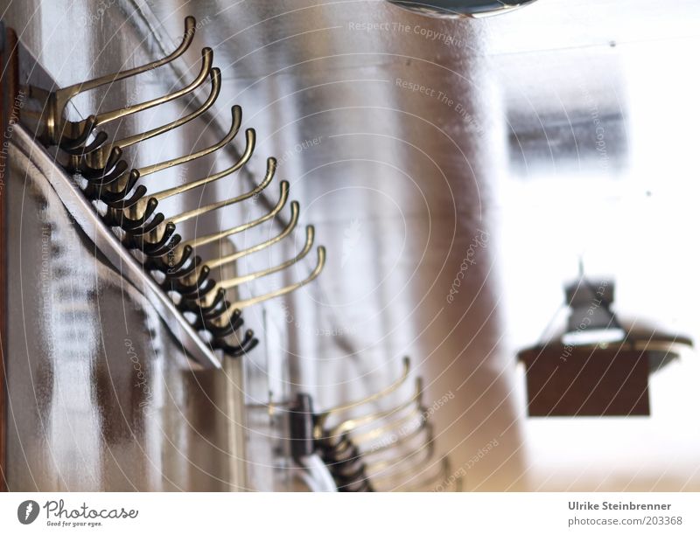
Q1. Is the curved metal hook at 113,78 or the surface at 600,145 the nearer one?
A1. The curved metal hook at 113,78.

Q2. Quick check: how far is the curved metal hook at 113,78 from the metal strip at 111,245?
A2. 0.19 m.

Q3. Compute the depth of the surface at 231,38 in camera coordinates.
A3. 1.60 m.

Q4. How much is the distance from the surface at 80,210 to the surface at 600,145?
A4. 0.86 m.

Q5. How much distance separates the camera from the metal strip at 111,245?
A5. 1.48 m.

Q6. Give me the direct distance from the surface at 231,38 to the surface at 106,257.
A6. 0.32 m.

Q7. The surface at 80,210 is how far from the camera?
A7. 1.44 m.

Q8. From where this photo was taken, how far away is the surface at 106,257?
A8. 1.49 m.

